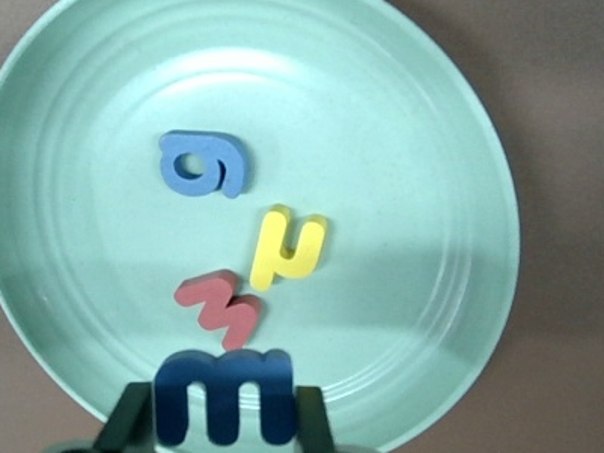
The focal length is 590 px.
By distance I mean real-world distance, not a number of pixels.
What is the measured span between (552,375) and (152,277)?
163 mm

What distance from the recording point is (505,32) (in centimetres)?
19.1

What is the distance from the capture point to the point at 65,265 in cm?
24.1

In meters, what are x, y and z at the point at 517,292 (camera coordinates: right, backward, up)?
(0.079, -0.222, -0.024)

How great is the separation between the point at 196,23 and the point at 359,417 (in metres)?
0.162

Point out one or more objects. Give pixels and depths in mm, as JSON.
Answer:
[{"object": "green plate", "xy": [45, 89], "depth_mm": 209}, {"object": "blue rounded letter", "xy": [202, 163], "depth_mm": 217}, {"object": "yellow letter", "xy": [271, 244], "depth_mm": 219}]

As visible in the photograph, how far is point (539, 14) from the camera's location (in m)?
0.188

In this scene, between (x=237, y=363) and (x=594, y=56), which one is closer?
(x=237, y=363)

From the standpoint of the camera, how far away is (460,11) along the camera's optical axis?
191 millimetres

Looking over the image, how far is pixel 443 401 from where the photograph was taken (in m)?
0.213

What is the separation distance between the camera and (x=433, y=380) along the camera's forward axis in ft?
0.715

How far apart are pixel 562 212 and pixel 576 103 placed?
0.038m

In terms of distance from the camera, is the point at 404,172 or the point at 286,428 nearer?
the point at 286,428

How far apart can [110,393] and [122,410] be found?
0.118m

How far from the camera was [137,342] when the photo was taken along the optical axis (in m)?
0.253

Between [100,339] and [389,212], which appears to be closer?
[389,212]

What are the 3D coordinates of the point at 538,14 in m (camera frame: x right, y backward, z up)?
(0.074, -0.188, 0.067)

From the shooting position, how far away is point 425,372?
0.724 feet
